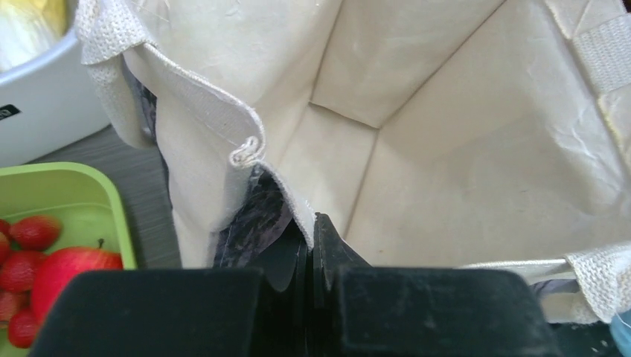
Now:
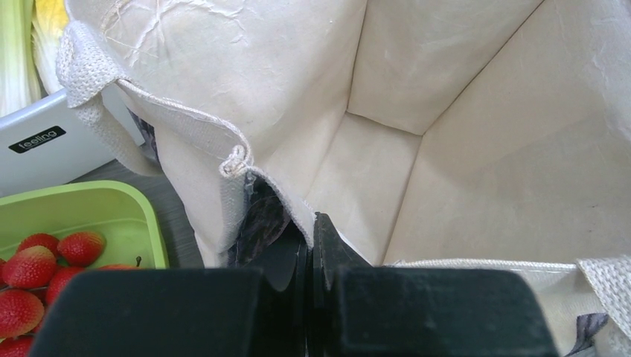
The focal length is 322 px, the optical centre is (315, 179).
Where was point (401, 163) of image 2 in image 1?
[360, 154]
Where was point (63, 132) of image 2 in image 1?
[17, 112]
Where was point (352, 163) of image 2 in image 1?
[314, 152]
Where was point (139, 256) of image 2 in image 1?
[101, 239]
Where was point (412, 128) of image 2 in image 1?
[371, 121]
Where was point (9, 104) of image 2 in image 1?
out of view
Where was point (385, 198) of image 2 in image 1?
[345, 185]
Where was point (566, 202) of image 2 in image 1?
[495, 183]
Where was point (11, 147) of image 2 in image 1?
out of view
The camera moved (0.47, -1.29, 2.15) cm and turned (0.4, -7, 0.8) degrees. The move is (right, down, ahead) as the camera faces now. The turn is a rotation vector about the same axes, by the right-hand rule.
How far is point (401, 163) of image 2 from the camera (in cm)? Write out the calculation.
Match in image 1: (360, 154)
Lens distortion: small
Corrected for the turn = (360, 154) rotated by (-0.4, 7, -0.8) degrees = (401, 155)
Parallax in y = 155 - 163 = -8 px, too small to triangulate
Depth ≈ 41.1 cm
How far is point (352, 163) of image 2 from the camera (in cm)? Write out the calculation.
Match in image 1: (314, 152)
Lens distortion: small
Corrected for the turn = (314, 152) rotated by (-0.4, 7, -0.8) degrees = (353, 154)
Parallax in y = 154 - 163 = -9 px, too small to triangulate
Depth ≈ 41.1 cm
